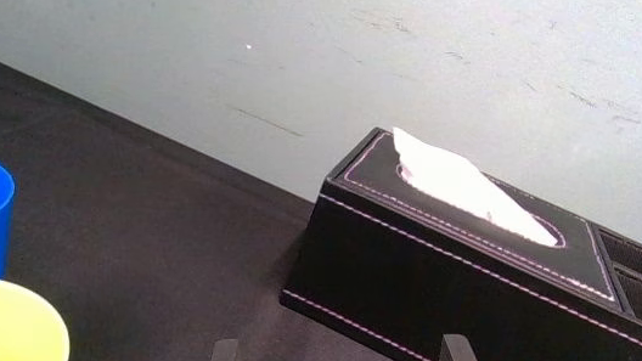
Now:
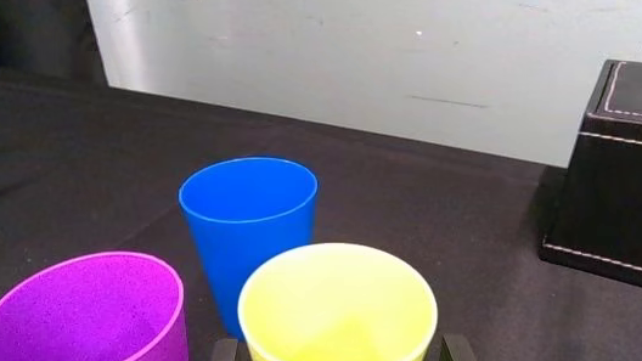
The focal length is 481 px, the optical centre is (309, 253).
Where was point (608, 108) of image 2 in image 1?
[347, 177]
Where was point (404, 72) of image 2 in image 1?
[229, 81]
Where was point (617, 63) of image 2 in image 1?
[381, 133]
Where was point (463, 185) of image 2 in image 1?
[236, 213]
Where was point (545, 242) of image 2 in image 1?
[284, 288]
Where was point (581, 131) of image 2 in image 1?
[321, 193]
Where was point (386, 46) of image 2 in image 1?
[214, 50]
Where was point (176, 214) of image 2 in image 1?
out of view
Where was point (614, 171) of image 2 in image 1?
[344, 236]
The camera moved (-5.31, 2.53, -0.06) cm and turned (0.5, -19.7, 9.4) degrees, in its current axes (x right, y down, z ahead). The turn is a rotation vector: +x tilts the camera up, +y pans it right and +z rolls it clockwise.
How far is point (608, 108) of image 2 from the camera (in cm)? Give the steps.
Match in image 1: (347, 177)
Lens distortion: small
Corrected for the turn = (347, 177) rotated by (-0.5, 19.7, -9.4) degrees = (510, 155)
Disparity in x = 510 - 608 = -98 px
Pixels from centre = 510 - 309 = 201 px
Depth = (focal length × move right - pixels from centre × move ahead) / disparity = (481 × (-5.31) - 201 × (-0.06)) / (-98) = (-2554.11 - (-12.06)) / (-98) = -2542.05 / (-98) = 25.9 cm
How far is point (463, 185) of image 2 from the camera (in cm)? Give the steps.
Match in image 1: (236, 213)
Lens distortion: small
Corrected for the turn = (236, 213) rotated by (-0.5, 19.7, -9.4) degrees = (397, 216)
Disparity in x = 397 - 463 = -66 px
Pixels from centre = 397 - 309 = 88 px
Depth = (focal length × move right - pixels from centre × move ahead) / disparity = (481 × (-5.31) - 88 × (-0.06)) / (-66) = (-2554.11 - (-5.28)) / (-66) = -2548.83 / (-66) = 38.6 cm
